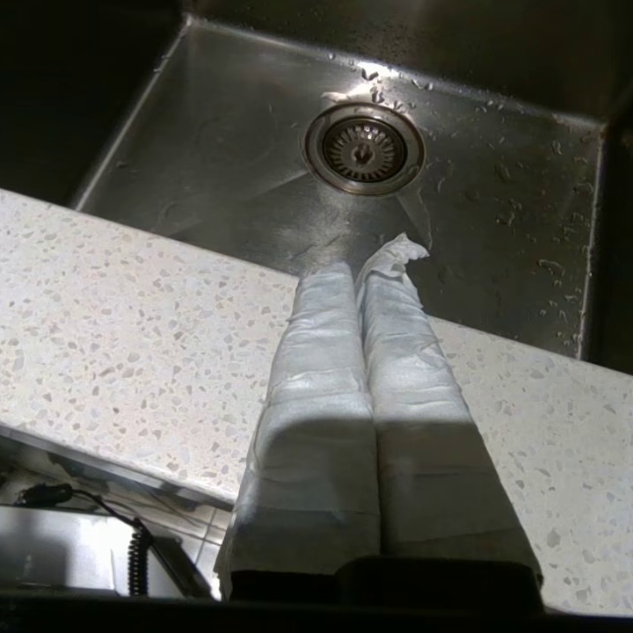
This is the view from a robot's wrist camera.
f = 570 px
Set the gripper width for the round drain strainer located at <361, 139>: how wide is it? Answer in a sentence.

The round drain strainer located at <361, 139> has a width of 12.5 centimetres.

